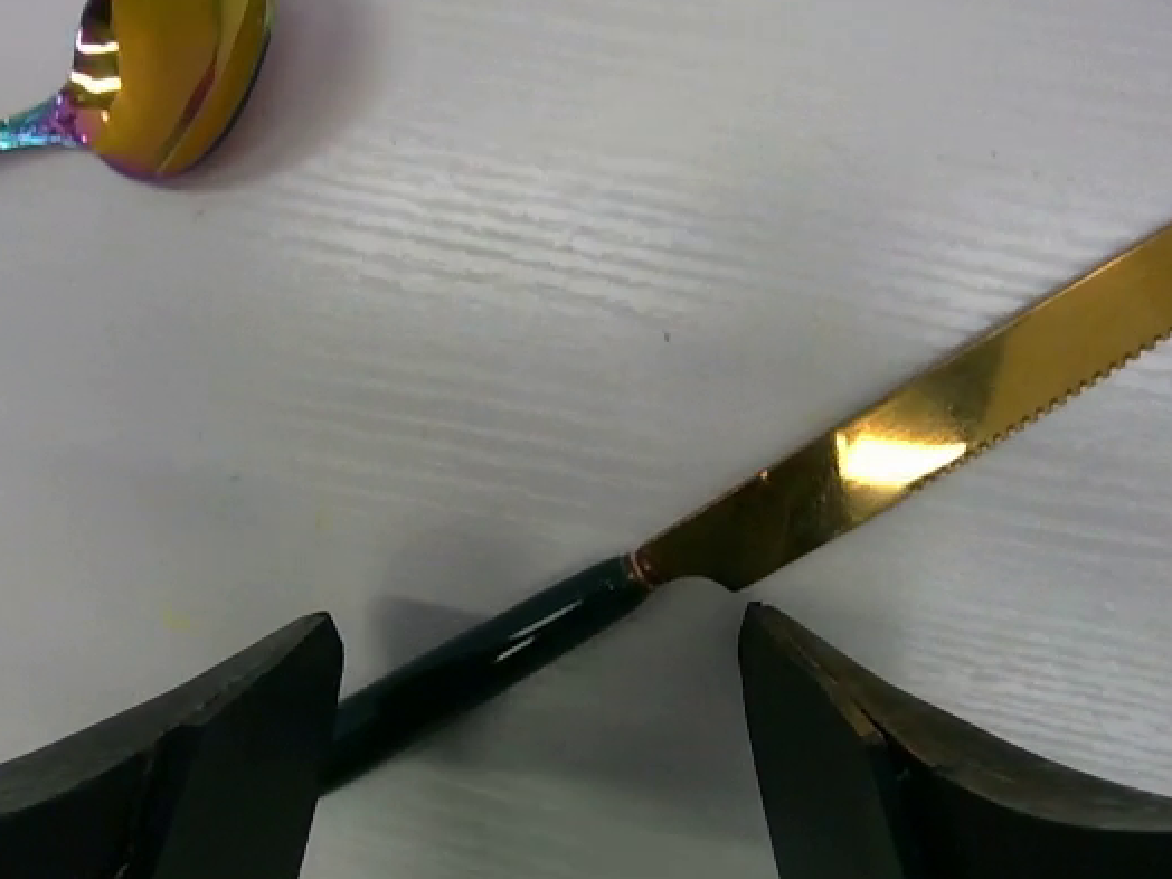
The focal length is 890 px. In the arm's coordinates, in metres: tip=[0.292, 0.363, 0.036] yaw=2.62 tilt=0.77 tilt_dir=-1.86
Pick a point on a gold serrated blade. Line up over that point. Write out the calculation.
Gold serrated blade: at (1144, 294)
Going straight down, the gripper lands at: (546, 625)
Gap right in the picture ≈ 0.090 m
Gap up in the picture ≈ 0.054 m
Picture right, in the arm's axes = (cos(yaw), sin(yaw)) = (cos(2.62), sin(2.62)) = (-0.867, 0.498)
Picture up, in the arm's axes = (-sin(yaw), cos(yaw)) = (-0.498, -0.867)
Move = gap right × picture right + gap up × picture up = 0.090 × (-0.867, 0.498) + 0.054 × (-0.498, -0.867) = (-0.105, -0.002) m
Goal = tip + move = (0.292, 0.363) + (-0.105, -0.002) = (0.187, 0.361) m
Distance to move = √((-0.105)² + (-0.002)²) = 0.105 m
Lined up to begin with (within 0.02 m)? 0.105 ≥ 0.02, so no
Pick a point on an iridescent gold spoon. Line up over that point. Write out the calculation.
Iridescent gold spoon: at (171, 48)
Going straight down, the gripper lands at: (546, 625)
Gap right in the picture ≈ -0.052 m
Gap up in the picture ≈ 0.092 m
Picture right, in the arm's axes = (cos(yaw), sin(yaw)) = (cos(2.62), sin(2.62)) = (-0.867, 0.498)
Picture up, in the arm's axes = (-sin(yaw), cos(yaw)) = (-0.498, -0.867)
Move = gap right × picture right + gap up × picture up = -0.052 × (-0.867, 0.498) + 0.092 × (-0.498, -0.867) = (-0.001, -0.106) m
Goal = tip + move = (0.292, 0.363) + (-0.001, -0.106) = (0.291, 0.257) m
Distance to move = √((-0.001)² + (-0.106)²) = 0.106 m
Lined up to begin with (within 0.02 m)? 0.106 ≥ 0.02, so no
